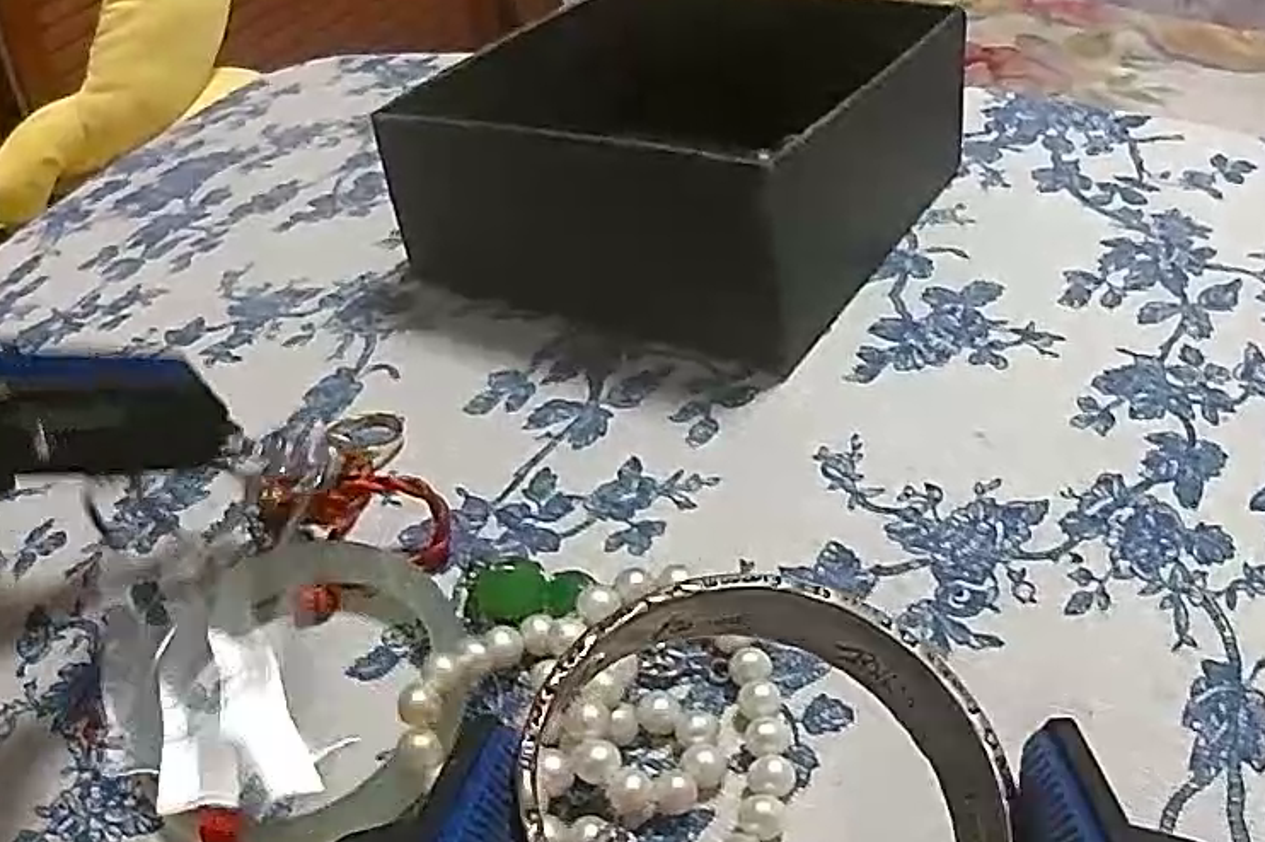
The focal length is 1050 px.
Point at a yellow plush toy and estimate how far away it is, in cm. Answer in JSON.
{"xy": [132, 79], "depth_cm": 59.3}
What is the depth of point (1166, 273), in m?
0.28
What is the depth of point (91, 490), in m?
0.24
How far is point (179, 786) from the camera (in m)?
0.17
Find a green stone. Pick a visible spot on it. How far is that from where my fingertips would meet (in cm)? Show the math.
Where the fingertips would meet: pixel (781, 769), depth ≈ 12.9 cm
Green stone: pixel (524, 597), depth ≈ 19.6 cm
Ahead = object depth - fingertip depth = 19.6 - 12.9 = 6.7 cm
Right of the fingertips ≈ -4.8 cm
Down from the fingertips ≈ -1.4 cm
Straight-line distance = sqrt(ahead^2 + right^2 + down^2) = sqrt(6.7^2 + (-4.8)^2 + (-1.4)^2) = 8.4 cm
